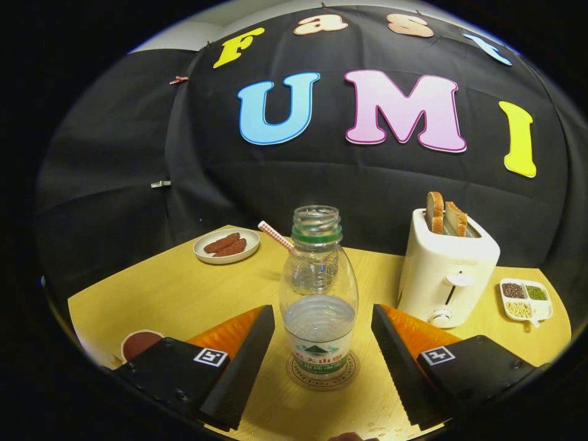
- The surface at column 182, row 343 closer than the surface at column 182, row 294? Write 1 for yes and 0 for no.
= 1
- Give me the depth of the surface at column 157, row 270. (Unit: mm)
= 438
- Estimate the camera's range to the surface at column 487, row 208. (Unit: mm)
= 369
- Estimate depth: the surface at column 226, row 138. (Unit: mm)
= 721
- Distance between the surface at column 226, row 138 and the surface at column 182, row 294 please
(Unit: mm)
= 663
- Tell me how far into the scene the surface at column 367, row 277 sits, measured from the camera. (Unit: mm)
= 378
